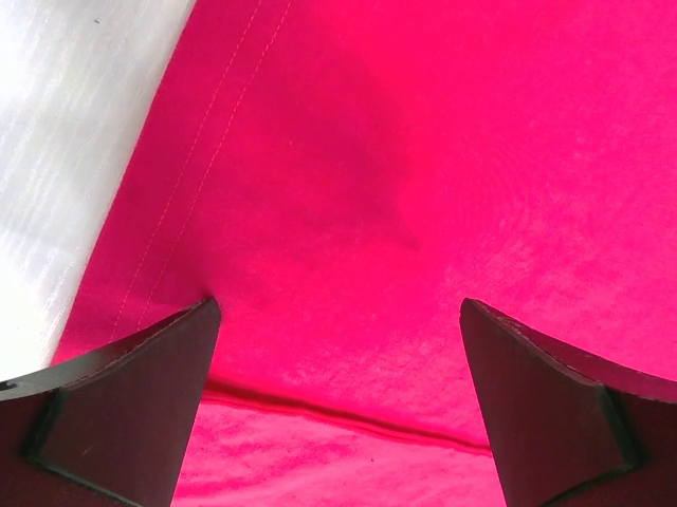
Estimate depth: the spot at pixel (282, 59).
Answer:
Around 0.120 meters
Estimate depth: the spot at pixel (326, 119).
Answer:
Around 0.130 meters
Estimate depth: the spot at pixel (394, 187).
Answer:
Around 0.146 meters
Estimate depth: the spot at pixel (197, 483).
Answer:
Around 0.182 meters
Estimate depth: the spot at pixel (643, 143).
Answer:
Around 0.169 meters
